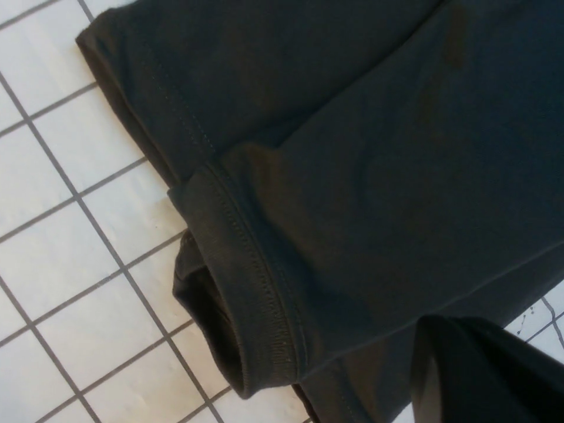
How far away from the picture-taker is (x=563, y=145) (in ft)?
0.841

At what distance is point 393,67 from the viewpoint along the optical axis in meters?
0.246

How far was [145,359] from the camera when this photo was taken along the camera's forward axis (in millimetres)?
250

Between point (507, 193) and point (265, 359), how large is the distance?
0.133 metres

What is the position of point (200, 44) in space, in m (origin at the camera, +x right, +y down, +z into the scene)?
(-0.037, -0.075, 0.240)

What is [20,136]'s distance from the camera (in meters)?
0.229

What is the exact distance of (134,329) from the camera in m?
0.248

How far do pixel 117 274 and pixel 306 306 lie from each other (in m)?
0.095

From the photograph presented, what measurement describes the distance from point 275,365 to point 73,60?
15.8cm

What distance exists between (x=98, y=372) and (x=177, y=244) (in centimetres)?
7.0

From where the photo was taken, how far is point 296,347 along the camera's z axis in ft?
0.669

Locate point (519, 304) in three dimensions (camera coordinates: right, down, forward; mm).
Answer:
(123, 48, 283)

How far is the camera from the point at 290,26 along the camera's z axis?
25.2 centimetres

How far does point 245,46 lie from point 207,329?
0.130 m

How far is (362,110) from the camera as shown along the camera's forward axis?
0.778ft

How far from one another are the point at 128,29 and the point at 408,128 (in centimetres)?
12.9

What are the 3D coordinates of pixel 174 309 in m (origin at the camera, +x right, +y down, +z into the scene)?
(-0.052, 0.048, 0.253)

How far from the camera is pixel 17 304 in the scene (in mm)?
232
